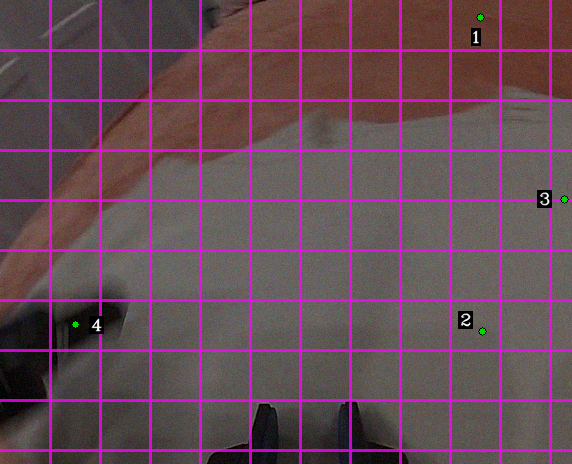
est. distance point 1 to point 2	40.3 centimeters.
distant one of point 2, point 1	Point 1.
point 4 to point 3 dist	21.4 centimeters.
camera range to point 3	16.5 centimeters.
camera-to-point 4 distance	14.1 centimeters.
